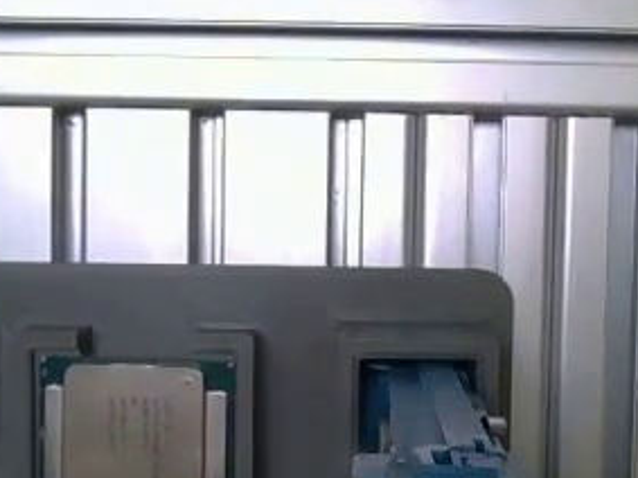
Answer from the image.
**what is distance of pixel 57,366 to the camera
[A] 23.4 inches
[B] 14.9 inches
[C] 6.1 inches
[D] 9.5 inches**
[D] 9.5 inches

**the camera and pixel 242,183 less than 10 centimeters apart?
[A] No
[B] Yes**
[A] No

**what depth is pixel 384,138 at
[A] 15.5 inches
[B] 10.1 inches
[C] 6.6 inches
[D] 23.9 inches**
[B] 10.1 inches

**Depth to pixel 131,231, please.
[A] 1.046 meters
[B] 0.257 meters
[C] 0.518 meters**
[B] 0.257 meters

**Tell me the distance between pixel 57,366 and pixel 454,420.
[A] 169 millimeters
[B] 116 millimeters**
[B] 116 millimeters

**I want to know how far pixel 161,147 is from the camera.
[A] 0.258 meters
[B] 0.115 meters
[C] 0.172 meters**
[A] 0.258 meters

